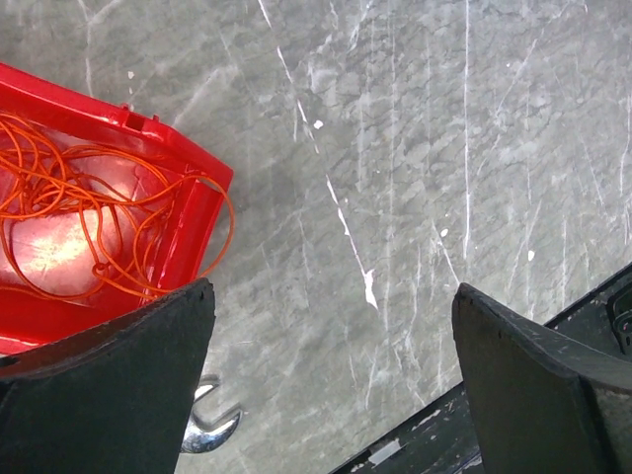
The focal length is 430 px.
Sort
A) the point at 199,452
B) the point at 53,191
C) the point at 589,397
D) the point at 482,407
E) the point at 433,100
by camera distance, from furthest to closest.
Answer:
the point at 433,100
the point at 199,452
the point at 53,191
the point at 482,407
the point at 589,397

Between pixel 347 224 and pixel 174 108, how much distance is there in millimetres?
147

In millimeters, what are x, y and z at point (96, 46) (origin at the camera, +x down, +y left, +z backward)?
(-117, 135, -273)

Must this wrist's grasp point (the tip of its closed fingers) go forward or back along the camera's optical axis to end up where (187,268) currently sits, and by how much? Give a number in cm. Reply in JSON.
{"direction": "forward", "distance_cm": 10.8}

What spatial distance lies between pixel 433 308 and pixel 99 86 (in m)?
0.297

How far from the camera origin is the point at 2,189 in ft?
0.842

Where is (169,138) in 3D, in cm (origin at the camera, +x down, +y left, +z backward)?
(-4.9, 7.2, -21.7)

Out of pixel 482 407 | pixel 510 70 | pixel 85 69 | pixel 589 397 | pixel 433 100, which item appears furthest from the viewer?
pixel 510 70

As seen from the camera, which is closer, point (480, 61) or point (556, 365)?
point (556, 365)

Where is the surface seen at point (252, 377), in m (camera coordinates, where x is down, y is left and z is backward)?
(0.102, 0.045, -0.313)

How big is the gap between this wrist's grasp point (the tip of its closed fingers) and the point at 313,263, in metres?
0.177

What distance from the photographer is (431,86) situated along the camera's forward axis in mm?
357

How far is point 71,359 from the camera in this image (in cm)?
8.1

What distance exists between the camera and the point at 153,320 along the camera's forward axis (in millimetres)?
107

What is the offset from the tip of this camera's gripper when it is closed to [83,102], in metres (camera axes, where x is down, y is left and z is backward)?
(-0.080, 0.112, -0.054)

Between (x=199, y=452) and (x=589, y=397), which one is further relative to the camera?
(x=199, y=452)

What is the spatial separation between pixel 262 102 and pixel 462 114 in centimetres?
17.9

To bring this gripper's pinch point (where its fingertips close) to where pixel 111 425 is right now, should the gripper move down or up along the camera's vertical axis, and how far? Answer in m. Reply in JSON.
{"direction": "down", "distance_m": 0.019}

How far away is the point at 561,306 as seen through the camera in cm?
41.8

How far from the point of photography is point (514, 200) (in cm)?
39.2

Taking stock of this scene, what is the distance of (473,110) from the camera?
1.222ft

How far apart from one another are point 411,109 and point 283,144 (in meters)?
0.115

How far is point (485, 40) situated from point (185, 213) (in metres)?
0.307

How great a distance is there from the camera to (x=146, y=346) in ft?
0.335

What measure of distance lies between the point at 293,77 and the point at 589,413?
29.9cm

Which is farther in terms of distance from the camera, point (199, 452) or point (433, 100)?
point (433, 100)

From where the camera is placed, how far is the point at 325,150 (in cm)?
32.6
